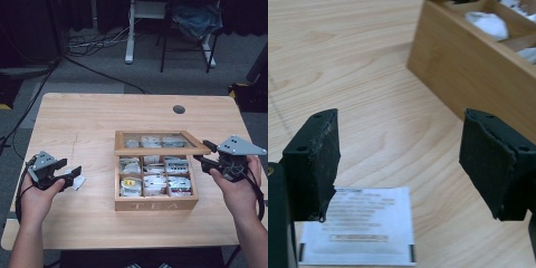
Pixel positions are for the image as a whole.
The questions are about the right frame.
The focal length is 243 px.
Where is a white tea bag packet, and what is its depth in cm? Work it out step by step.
Pixel: (356, 231)
Endpoints: (303, 226), (411, 226)
Size in the image = 411 - 303 = 108 px
True size ~ 6.9 cm
Depth = focal length * true size / size in the image = 243 * 6.9 / 108 = 15.5 cm
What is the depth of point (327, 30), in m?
0.297
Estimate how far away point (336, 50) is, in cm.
27.3
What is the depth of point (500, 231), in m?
0.166
